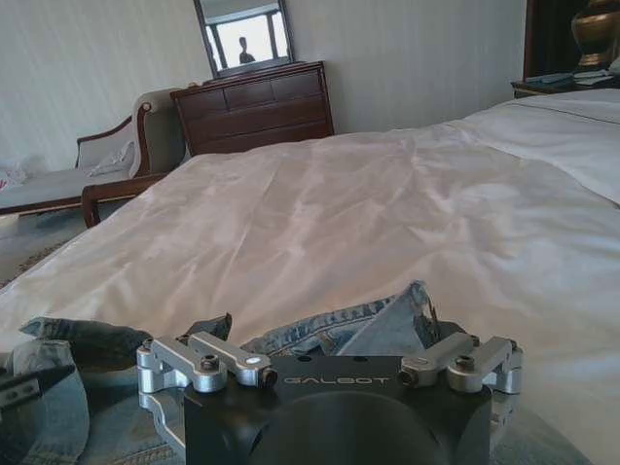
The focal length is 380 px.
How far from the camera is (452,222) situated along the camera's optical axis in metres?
0.626

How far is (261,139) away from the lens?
2.929 meters

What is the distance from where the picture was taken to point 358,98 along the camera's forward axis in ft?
10.565

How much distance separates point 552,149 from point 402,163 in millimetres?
346

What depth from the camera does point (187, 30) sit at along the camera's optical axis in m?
3.056

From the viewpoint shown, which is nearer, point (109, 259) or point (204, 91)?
point (109, 259)

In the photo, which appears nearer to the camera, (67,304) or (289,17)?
(67,304)

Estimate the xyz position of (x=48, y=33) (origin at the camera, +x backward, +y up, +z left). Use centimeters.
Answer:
(-311.7, 165.6, 217.5)

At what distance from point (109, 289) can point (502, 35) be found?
3.397 meters

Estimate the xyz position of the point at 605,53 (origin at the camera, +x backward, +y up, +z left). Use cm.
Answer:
(-183.5, 86.1, -141.7)

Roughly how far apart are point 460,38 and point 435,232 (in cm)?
299.2

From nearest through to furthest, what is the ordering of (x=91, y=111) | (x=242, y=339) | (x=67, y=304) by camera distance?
(x=242, y=339) < (x=67, y=304) < (x=91, y=111)

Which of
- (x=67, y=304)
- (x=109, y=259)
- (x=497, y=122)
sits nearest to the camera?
(x=67, y=304)

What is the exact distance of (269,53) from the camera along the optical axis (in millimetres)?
3089

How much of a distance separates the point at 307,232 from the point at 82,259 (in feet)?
1.530

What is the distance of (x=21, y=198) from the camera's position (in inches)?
117.79

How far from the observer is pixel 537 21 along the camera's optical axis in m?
2.793

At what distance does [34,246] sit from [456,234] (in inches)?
127.26

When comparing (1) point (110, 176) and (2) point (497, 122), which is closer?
(2) point (497, 122)

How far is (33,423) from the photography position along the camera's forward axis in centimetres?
31.9

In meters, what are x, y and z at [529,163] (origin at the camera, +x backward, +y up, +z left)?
(-0.767, 0.138, -0.443)

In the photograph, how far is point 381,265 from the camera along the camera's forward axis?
0.545 metres

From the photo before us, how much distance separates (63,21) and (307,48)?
2005 millimetres
